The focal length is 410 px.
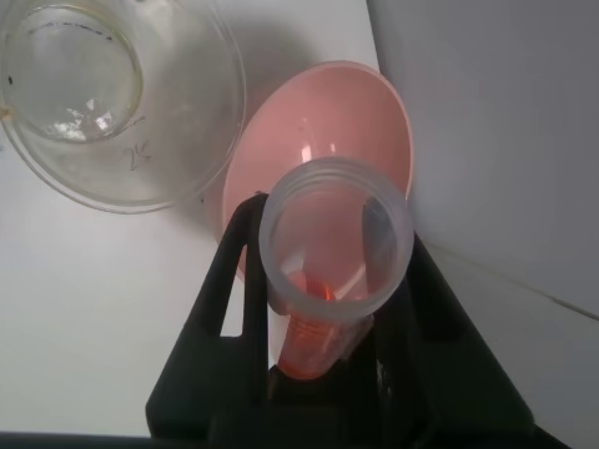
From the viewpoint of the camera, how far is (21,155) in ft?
0.65

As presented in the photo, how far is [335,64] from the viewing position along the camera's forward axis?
21.3cm

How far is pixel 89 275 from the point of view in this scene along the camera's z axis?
0.24 meters

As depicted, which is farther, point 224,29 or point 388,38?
point 388,38

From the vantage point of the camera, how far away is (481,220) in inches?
14.47

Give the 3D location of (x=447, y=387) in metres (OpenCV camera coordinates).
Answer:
(0.025, 0.028, 0.070)

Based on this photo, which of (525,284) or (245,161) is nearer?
(245,161)

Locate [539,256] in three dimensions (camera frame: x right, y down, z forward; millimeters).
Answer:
(200, 27, 343)

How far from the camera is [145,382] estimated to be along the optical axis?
29.4 centimetres

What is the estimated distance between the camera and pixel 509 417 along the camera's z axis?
0.214ft

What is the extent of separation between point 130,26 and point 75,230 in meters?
0.12

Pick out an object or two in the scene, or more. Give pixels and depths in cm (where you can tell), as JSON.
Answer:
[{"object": "beaker", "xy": [199, 125]}, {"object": "bowl", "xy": [355, 112], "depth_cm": 27.5}]

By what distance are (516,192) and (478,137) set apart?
53 mm

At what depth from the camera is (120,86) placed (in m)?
0.22

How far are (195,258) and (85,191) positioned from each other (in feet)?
0.29

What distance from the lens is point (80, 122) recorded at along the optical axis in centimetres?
21.1

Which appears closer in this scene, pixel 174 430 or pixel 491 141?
pixel 174 430

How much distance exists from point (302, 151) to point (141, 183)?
0.11 meters
